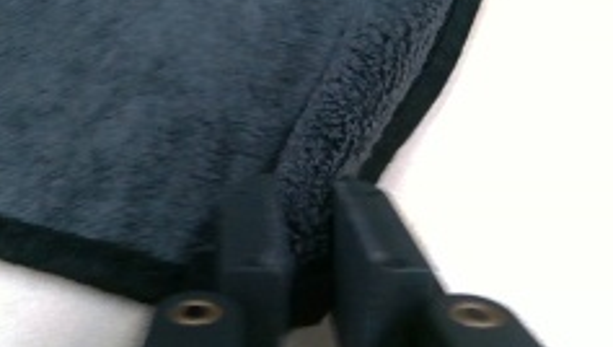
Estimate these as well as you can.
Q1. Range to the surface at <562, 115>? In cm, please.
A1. 13 cm

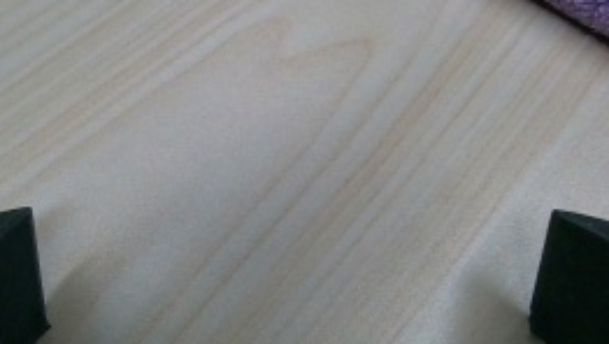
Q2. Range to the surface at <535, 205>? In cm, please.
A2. 12 cm

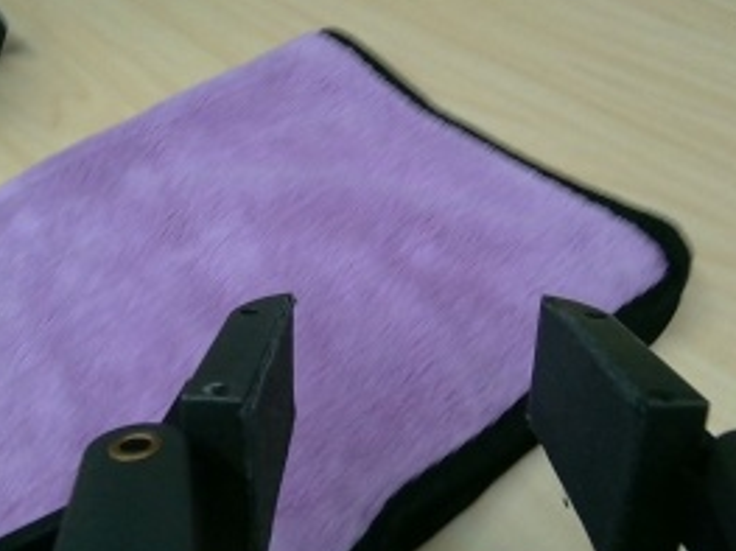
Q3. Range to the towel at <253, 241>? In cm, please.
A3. 21 cm

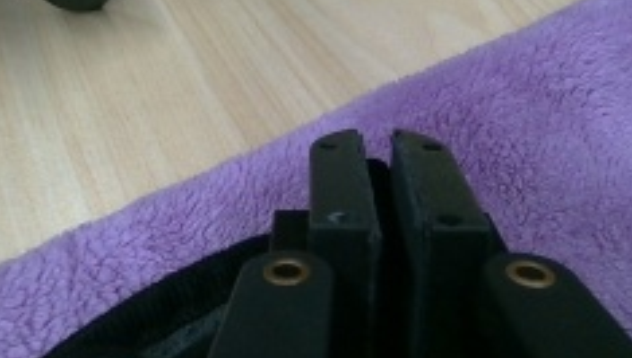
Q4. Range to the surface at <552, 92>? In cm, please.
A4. 11 cm

